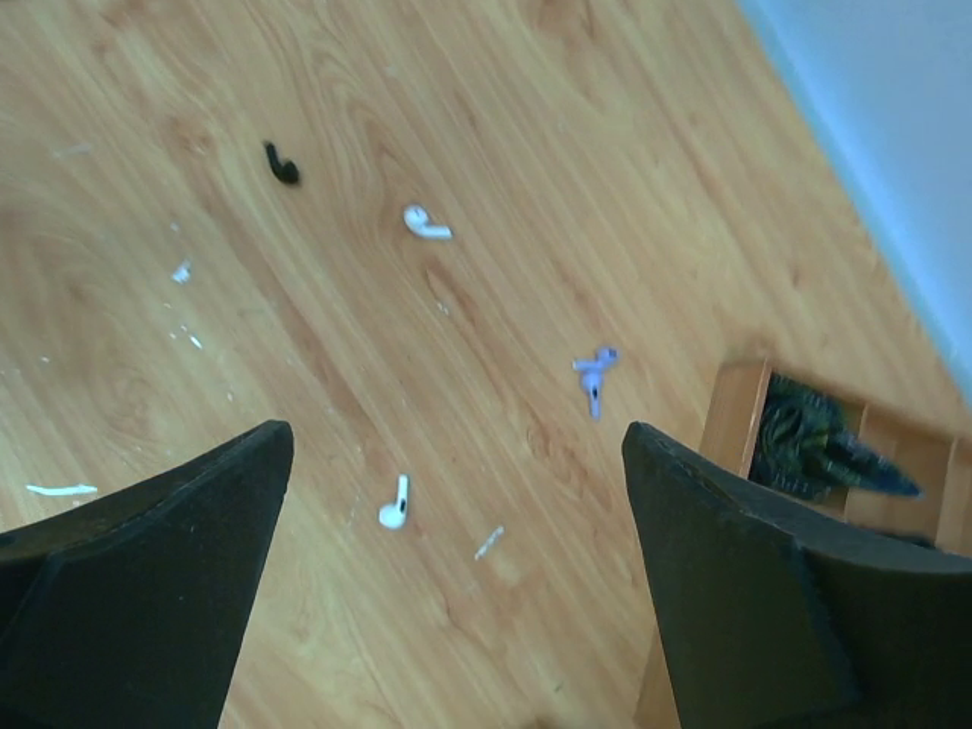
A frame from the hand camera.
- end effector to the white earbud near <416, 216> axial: 0.241 m
